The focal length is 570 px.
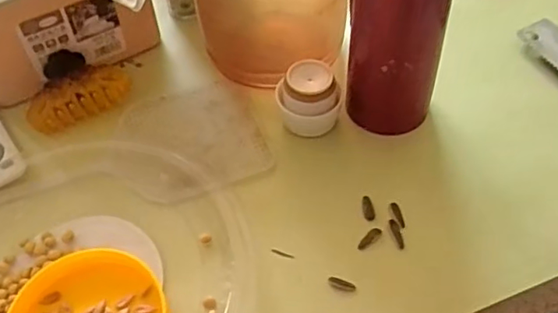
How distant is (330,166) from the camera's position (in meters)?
0.443

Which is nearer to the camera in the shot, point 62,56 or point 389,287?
point 389,287

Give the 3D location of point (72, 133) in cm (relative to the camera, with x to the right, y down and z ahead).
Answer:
(-17.1, -1.9, 47.1)

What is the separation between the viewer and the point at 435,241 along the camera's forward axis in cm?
39.0

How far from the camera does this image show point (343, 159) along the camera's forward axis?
1.467ft

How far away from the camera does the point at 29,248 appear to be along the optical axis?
40.4 centimetres

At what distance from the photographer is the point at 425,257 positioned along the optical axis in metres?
0.384

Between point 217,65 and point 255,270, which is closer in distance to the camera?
point 255,270

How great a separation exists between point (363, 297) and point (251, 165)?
5.27 inches

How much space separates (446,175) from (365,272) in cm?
10.1

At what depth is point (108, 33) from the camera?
19.69 inches

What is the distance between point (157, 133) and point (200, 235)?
0.361ft

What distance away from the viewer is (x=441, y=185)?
42.1cm

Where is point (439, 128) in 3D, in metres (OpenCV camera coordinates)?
(0.128, -0.023, 0.455)

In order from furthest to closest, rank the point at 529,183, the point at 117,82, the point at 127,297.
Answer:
the point at 117,82
the point at 529,183
the point at 127,297

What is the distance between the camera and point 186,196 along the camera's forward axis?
42.5 centimetres

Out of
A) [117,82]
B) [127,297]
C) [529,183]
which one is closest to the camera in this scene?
[127,297]

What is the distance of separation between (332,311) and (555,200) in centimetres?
18.2

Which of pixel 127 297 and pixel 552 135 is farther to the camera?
pixel 552 135

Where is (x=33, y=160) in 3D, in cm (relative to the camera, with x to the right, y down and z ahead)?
(-19.4, 0.3, 44.9)

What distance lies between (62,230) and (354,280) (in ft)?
0.694

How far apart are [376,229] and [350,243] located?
21 mm

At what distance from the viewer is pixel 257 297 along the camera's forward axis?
0.373 meters
